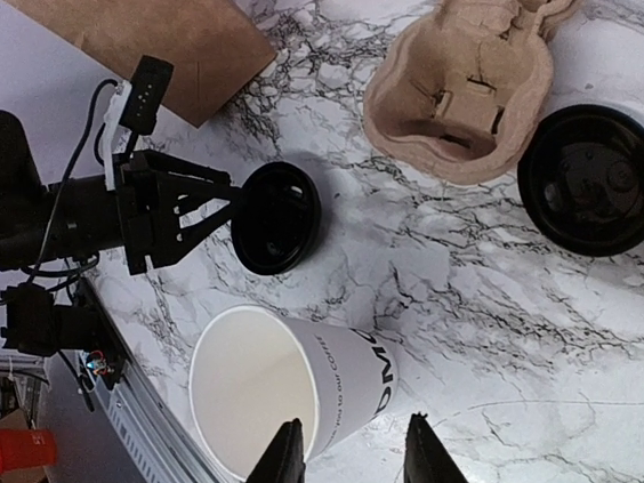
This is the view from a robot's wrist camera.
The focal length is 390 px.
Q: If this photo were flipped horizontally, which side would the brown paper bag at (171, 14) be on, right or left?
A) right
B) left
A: A) right
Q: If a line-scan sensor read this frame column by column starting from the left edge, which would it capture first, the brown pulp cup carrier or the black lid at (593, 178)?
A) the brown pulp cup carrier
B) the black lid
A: A) the brown pulp cup carrier
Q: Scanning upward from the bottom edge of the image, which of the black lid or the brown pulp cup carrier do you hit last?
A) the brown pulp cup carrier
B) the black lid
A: A) the brown pulp cup carrier
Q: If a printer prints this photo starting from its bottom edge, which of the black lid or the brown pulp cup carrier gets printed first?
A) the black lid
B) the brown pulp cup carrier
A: A) the black lid
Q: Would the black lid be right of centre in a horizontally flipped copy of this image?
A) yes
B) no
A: B) no
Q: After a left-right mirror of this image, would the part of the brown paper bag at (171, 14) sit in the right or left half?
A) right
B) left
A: A) right
